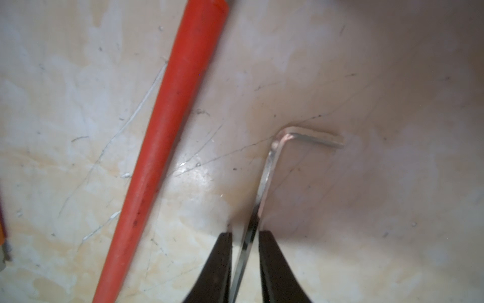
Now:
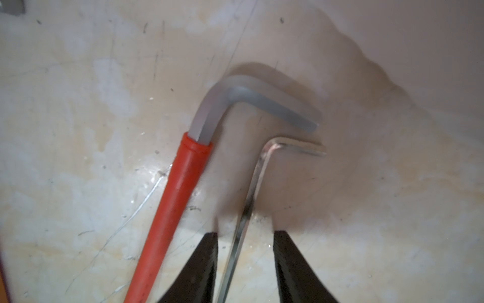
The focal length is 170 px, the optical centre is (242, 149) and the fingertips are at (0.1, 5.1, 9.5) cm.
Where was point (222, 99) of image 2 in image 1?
out of view
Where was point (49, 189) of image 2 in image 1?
[40, 79]
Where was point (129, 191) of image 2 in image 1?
[128, 84]
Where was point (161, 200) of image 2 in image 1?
[163, 85]
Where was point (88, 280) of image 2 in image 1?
[83, 202]
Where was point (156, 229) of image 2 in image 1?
[154, 130]
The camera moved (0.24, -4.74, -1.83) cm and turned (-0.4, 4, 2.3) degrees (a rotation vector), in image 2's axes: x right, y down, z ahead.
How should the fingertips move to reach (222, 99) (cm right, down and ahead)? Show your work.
Same point in image 1: out of view, so can't triangulate
Depth by eye ≈ 7.8 cm
Right of the camera = (x - centre x) · depth / focal length = (222 - 242) · 7.8 / 170 = -0.9 cm
Down from the camera = (y - centre y) · depth / focal length = (99 - 149) · 7.8 / 170 = -2.3 cm
From the fingertips = (right, down, depth) - fingertips = (-0.9, -2.3, 7.8) - (0.1, 5.1, 9.5) = (-1.0, -7.4, -1.7) cm
Between the fingers? no
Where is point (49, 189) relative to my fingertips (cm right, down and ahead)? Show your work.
Same point in image 1: (40, 79)
Lens distortion: small
Without the rotation = (40, 79) rotated by (0.4, -4, -2.3) degrees = (5, 80)
Disparity in y = 80 - 189 = -109 px
Pixels from centre = 80 - 149 = -69 px
Depth = (focal length · move down - pixels from centre · move ahead) / disparity = (170 · (-4.74) - (-69) · (-1.83)) / (-109) = (-805.8 - 126.27) / (-109) = -932.07 / (-109) = 8.6 cm
Right of the camera = (x - centre x) · depth / focal length = (49 - 242) · 8.6 / 170 = -9.8 cm
Down from the camera = (y - centre y) · depth / focal length = (189 - 149) · 8.6 / 170 = 2.0 cm
From the fingertips = (right, down, depth) - fingertips = (-9.8, 2.0, 8.6) - (0.1, 5.1, 9.5) = (-9.9, -3.1, -0.9) cm
Between the fingers? no
